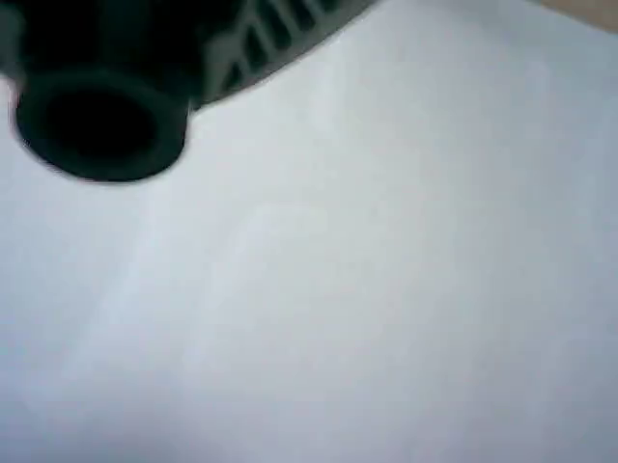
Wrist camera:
Operator: Depth estimate for point (310, 68), please. Tell me briefly.
Robot: It's 185 mm away.
Operator: How far is point (368, 26) from me, looking through this camera? Tell me briefly.
Robot: Point (368, 26) sits about 178 mm away.
Operator: Work out how far point (368, 26) is from point (310, 68). Tell me briefly.
Robot: That's roughly 28 mm.
